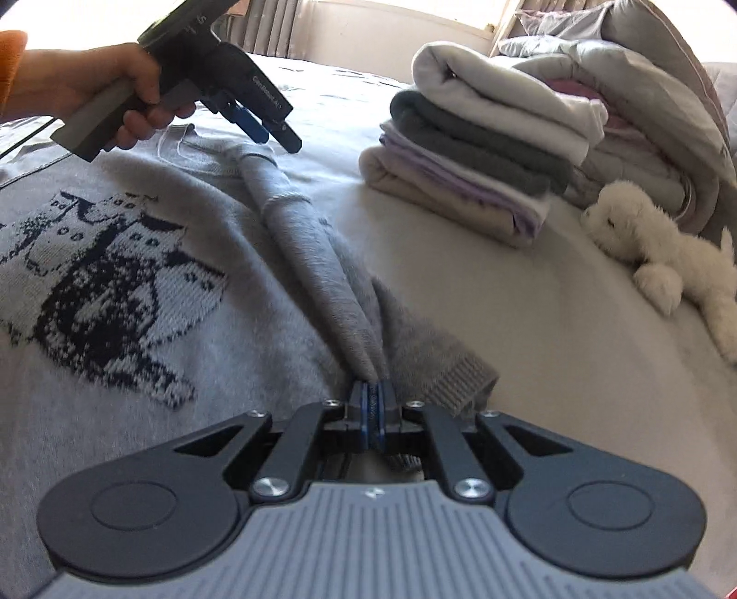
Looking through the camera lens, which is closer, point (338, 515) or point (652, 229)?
point (338, 515)

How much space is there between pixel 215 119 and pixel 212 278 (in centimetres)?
37.6

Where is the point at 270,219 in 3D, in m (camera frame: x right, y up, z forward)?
(-0.067, 0.057, 0.213)

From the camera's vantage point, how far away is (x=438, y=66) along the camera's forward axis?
23.2 centimetres

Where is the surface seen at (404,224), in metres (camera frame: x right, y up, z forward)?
(0.028, 0.070, 0.288)

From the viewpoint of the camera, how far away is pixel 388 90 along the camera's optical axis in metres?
0.911

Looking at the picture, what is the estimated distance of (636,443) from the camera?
16.4 cm

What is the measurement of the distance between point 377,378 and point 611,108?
22.93 inches

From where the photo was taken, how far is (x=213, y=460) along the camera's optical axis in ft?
0.204

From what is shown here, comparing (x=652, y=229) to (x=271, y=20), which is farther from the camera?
(x=271, y=20)

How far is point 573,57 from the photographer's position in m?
0.365

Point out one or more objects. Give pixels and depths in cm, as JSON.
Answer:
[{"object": "ribbed cuff", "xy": [463, 383], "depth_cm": 14.8}, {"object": "pale bed", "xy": [530, 323], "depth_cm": 23.0}, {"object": "sleeve", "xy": [318, 258], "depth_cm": 18.9}]

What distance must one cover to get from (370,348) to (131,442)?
11.3cm

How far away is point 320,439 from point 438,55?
0.940 feet

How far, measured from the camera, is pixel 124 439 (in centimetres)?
10.5

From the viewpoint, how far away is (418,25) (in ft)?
5.467

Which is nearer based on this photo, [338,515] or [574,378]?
[338,515]

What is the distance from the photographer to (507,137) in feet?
0.815
